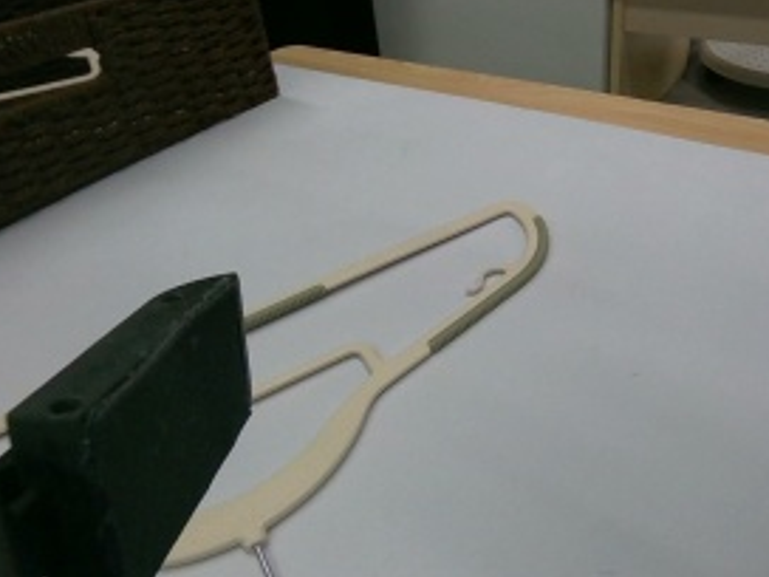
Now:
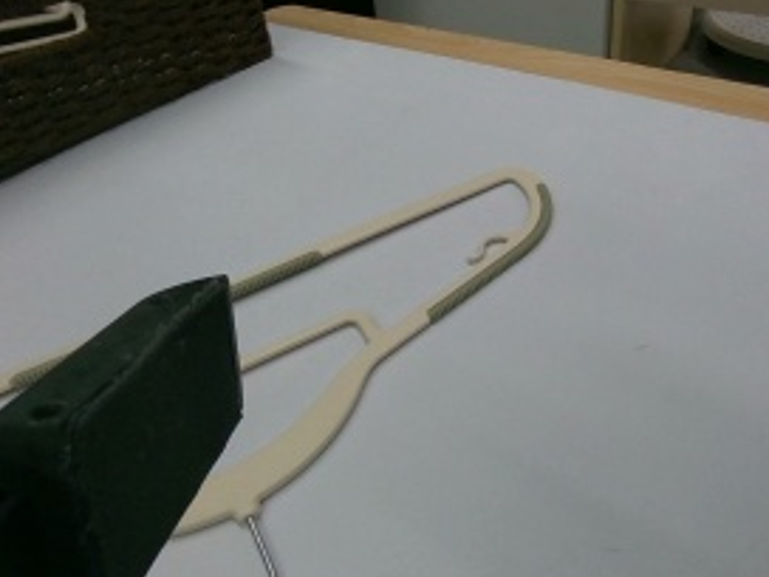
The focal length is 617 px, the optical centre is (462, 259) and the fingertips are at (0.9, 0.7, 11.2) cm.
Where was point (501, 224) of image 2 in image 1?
[500, 256]
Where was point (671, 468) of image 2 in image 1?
[667, 488]
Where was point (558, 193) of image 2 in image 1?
[554, 225]
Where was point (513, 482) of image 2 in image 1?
[512, 505]
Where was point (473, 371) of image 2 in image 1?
[473, 400]
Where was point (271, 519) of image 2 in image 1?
[278, 547]
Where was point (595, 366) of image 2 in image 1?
[591, 392]
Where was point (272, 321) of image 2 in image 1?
[279, 353]
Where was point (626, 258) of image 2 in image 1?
[620, 287]
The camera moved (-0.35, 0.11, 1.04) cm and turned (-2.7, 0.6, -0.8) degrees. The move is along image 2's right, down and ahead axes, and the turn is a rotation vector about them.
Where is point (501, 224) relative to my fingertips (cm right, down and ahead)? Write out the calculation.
Match in image 1: (500, 256)
Lens distortion: small
With the camera's turn undone = (500, 256) rotated by (2.7, -0.6, 0.8) degrees = (494, 227)
Disparity in x = 494 - 501 = -7 px, too small to triangulate
Depth by eye ≈ 33.5 cm
Right of the camera = (x - centre x) · depth / focal length = (501 - 462) · 33.5 / 617 = 2.1 cm
Down from the camera = (y - centre y) · depth / focal length = (224 - 259) · 33.5 / 617 = -1.9 cm
Offset = (right, down, depth) - fingertips = (2.1, -1.9, 33.5) - (0.9, 0.7, 11.2) = (1.2, -2.6, 22.3) cm
Between the fingers? no
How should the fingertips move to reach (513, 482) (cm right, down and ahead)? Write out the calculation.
Match in image 1: (512, 505)
Lens distortion: small, but the parallax is too slight for a reliable depth
Depth by eye ≈ 21.9 cm
Right of the camera = (x - centre x) · depth / focal length = (513 - 462) · 21.9 / 617 = 1.8 cm
Down from the camera = (y - centre y) · depth / focal length = (482 - 259) · 21.9 / 617 = 7.9 cm
Offset = (right, down, depth) - fingertips = (1.8, 7.9, 21.9) - (0.9, 0.7, 11.2) = (0.9, 7.2, 10.7) cm
Between the fingers? no
